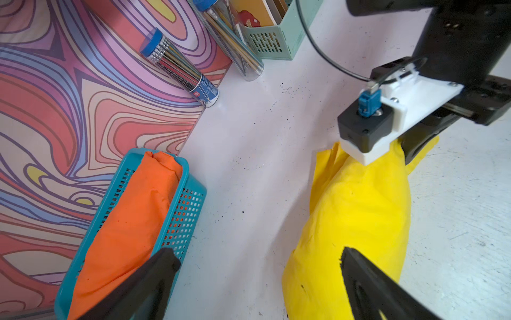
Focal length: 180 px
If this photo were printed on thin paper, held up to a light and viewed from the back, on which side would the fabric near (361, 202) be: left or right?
left
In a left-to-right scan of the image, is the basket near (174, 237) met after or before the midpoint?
before
